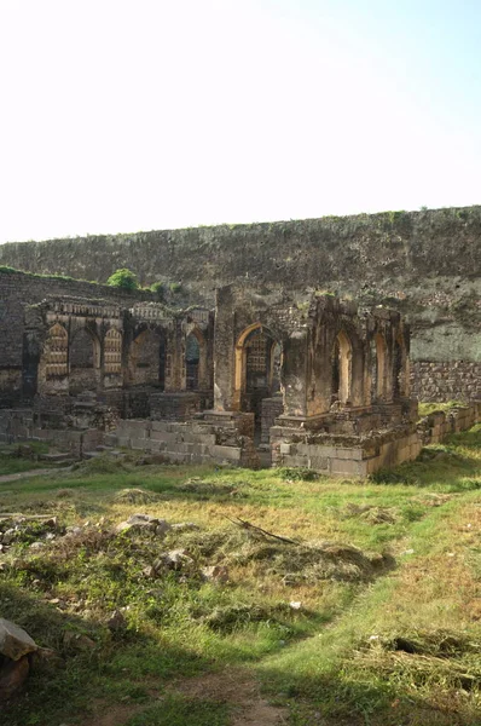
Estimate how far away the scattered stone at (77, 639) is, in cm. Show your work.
Edges: (63, 637), (95, 646)
Actual span ≈ 24.9 cm
Span in the image = √((95 - 63)² + (646 - 637)²) = 33 px
Focal length ≈ 700 px
Depth = focal length · actual span / span in the image = 700 · 24.9 / 33 = 528.2 cm
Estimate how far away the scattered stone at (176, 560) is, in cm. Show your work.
Edges: (153, 566), (190, 556)
Actual span ≈ 37.8 cm
Span in the image = √((190 - 153)² + (566 - 556)²) = 38 px
Depth = focal length · actual span / span in the image = 700 · 37.8 / 38 = 696.3 cm
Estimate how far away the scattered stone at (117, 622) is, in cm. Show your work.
Edges: (117, 609), (117, 633)
Actual span ≈ 18.2 cm
Span in the image = 633 - 609 = 24 px
Depth = focal length · actual span / span in the image = 700 · 18.2 / 24 = 530.8 cm
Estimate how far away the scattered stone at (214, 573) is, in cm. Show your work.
Edges: (201, 574), (228, 574)
Actual span ≈ 26.4 cm
Span in the image = 228 - 201 = 27 px
Depth = focal length · actual span / span in the image = 700 · 26.4 / 27 = 684.4 cm
